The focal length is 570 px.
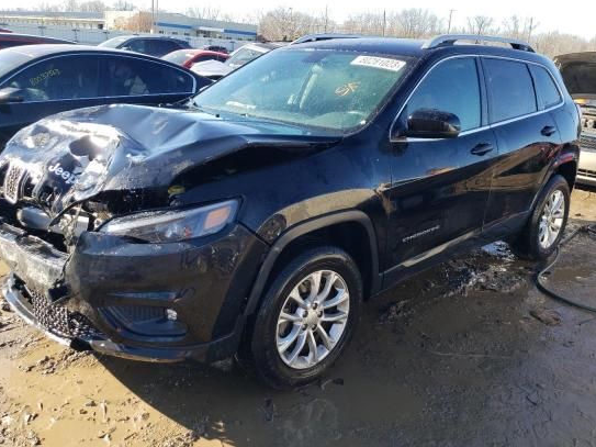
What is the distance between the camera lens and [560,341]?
3886 mm

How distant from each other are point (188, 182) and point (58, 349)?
1.53 metres

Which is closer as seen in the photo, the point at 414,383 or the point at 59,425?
the point at 59,425

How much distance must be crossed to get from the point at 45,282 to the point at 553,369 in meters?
2.95

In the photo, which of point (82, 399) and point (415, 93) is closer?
point (82, 399)

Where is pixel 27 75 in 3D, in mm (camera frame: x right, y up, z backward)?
(-2735, 1501, -5687)

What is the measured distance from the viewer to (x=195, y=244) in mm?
2443

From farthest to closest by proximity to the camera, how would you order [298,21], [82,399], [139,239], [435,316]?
[298,21], [435,316], [82,399], [139,239]

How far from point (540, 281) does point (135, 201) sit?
146 inches

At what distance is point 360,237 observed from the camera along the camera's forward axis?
3213 millimetres

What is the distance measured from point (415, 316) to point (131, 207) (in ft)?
7.62

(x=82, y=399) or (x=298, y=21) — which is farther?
(x=298, y=21)

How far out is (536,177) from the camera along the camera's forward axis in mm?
4737

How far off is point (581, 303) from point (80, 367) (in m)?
3.70

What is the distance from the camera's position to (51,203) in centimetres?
284

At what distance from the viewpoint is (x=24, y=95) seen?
18.3ft

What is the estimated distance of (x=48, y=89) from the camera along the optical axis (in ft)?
19.0

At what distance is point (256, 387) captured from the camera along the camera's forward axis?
3.10 m

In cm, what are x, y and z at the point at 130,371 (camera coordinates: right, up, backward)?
(-94, -83, -316)

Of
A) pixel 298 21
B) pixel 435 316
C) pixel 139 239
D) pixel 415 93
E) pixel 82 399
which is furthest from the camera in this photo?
pixel 298 21

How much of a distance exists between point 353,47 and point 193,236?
2.11 metres

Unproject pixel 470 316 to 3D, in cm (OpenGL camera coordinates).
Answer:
(125, -68, -414)

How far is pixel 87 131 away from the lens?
3028 mm
